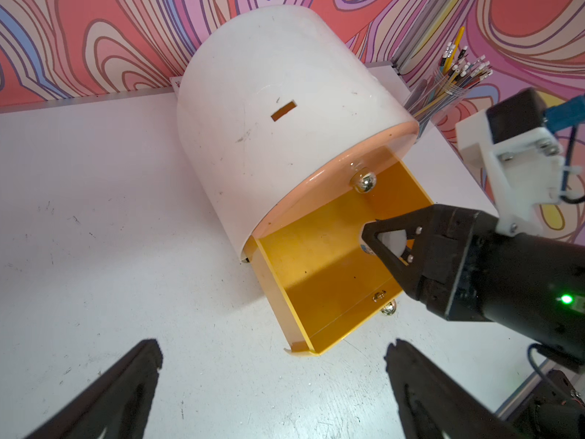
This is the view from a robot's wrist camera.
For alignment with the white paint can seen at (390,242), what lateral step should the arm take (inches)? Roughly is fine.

right: 4 in

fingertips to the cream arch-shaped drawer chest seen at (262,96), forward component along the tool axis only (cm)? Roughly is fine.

17 cm

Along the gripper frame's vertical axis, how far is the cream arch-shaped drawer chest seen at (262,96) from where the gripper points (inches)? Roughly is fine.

up: 3 in

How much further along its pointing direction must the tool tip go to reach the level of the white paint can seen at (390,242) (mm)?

134 mm

